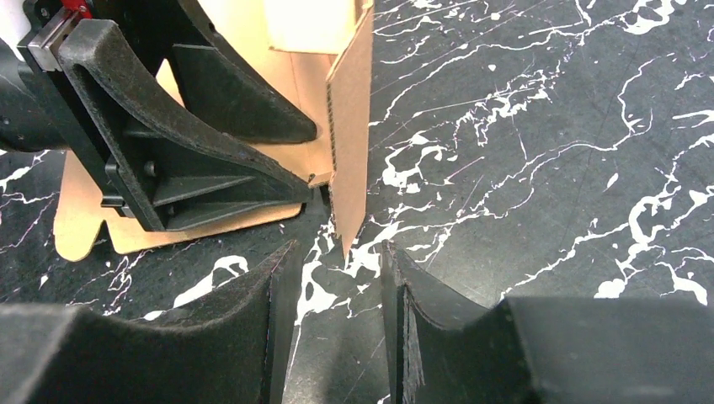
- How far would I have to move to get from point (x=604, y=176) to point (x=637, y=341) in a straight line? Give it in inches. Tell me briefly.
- Close to 8.0 inches.
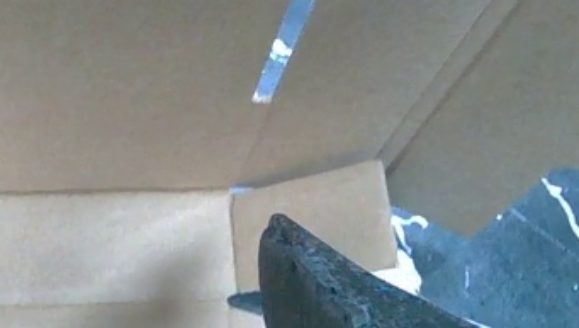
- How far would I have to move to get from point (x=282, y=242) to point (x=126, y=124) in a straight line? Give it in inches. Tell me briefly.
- Close to 1.8 inches.
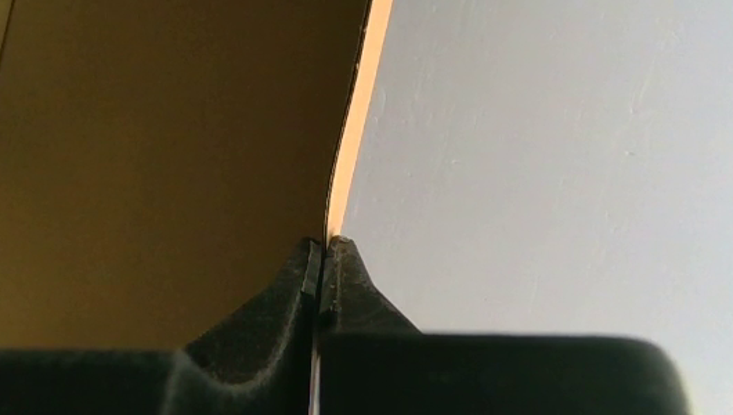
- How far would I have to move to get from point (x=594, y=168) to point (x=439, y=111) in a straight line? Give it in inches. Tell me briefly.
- Close to 6.3 inches.
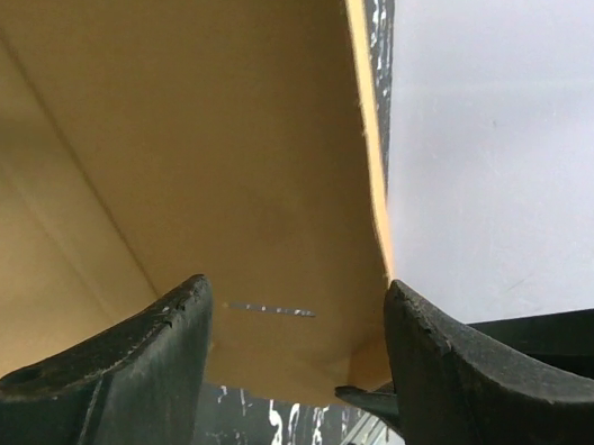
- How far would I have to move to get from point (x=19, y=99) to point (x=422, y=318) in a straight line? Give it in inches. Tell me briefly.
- Close to 7.1 inches.
